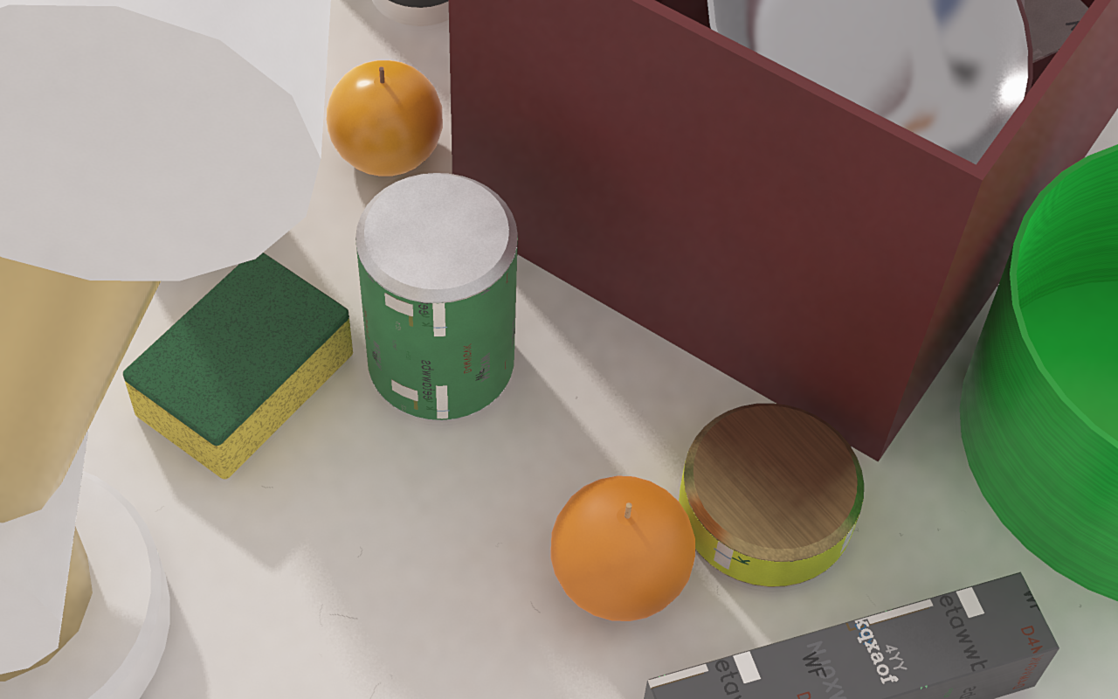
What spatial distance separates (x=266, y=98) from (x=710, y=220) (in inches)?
16.26

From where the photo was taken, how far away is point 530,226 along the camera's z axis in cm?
91.5

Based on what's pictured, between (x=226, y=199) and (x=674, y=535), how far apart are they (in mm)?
376

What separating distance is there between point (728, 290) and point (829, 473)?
0.325ft

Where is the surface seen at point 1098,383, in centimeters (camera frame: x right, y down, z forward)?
(27.4, 1.7, 90.6)

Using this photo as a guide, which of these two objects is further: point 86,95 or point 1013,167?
point 1013,167

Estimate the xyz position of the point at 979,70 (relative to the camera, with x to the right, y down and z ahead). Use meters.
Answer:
(0.217, -0.144, 0.916)

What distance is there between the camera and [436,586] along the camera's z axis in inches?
32.81

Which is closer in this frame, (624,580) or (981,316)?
(624,580)

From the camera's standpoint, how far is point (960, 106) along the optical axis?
911mm

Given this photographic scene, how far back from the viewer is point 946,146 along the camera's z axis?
2.942ft

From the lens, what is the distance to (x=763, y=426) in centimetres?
84.7

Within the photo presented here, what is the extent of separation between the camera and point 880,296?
786 millimetres

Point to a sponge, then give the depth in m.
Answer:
(239,363), 0.852 m

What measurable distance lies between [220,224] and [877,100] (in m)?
0.511

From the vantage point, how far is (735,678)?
0.766m

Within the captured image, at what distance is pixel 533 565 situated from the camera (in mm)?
841

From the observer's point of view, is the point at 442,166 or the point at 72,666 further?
the point at 442,166
